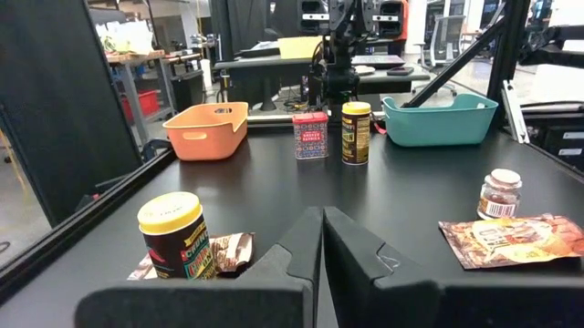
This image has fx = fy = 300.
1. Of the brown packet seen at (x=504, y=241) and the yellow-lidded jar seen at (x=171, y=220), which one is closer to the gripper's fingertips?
The yellow-lidded jar.
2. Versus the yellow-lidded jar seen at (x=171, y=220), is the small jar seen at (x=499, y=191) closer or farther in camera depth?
Farther.
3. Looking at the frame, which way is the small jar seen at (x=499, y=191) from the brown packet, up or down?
Up.
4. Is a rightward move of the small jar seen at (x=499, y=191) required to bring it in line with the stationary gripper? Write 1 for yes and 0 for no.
0
